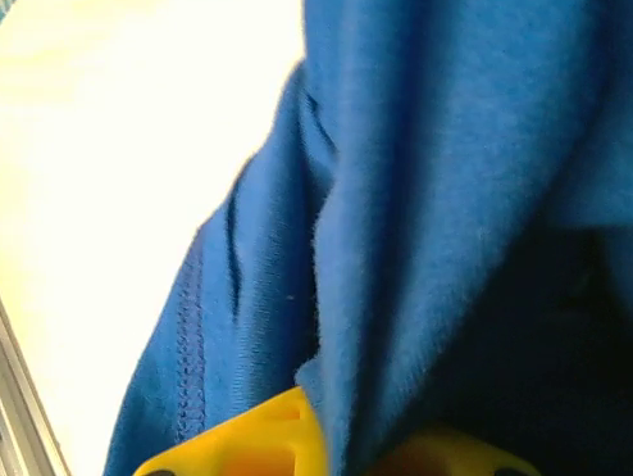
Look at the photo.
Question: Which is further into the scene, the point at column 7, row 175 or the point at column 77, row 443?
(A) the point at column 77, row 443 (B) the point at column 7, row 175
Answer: (B) the point at column 7, row 175

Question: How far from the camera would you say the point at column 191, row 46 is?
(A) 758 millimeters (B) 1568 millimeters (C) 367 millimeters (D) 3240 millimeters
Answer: (C) 367 millimeters

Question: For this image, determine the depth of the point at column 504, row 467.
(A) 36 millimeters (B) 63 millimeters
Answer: (B) 63 millimeters

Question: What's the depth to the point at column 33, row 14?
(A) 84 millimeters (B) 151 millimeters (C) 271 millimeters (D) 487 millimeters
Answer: (D) 487 millimeters

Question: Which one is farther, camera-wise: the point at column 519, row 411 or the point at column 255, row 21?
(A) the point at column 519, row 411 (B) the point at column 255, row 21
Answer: (B) the point at column 255, row 21

